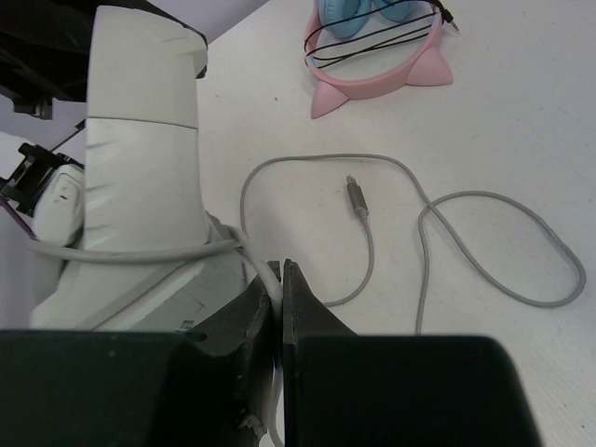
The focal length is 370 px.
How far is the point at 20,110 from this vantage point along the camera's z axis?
202 mm

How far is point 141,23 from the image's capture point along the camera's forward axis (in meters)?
0.175

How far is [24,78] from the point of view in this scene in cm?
18.4

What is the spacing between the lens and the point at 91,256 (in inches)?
6.11

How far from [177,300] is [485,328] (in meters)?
0.244

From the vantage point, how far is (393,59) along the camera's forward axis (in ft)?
1.527

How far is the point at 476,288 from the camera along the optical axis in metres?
0.306

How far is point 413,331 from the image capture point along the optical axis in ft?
1.018

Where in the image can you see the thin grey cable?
[483,223]

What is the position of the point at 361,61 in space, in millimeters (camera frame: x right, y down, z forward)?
(85, -224, 487)

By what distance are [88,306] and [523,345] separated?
0.961 feet

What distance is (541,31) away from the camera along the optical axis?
0.396 metres

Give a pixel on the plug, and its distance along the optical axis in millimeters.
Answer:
[357, 196], 380 millimeters

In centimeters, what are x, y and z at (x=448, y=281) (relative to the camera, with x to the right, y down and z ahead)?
(13.1, 4.6, 31.7)

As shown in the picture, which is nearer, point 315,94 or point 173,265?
point 173,265

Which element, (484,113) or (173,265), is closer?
(173,265)

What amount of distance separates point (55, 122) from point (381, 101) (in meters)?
0.625

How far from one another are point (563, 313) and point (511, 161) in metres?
0.146

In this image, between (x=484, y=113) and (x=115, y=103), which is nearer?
(x=115, y=103)
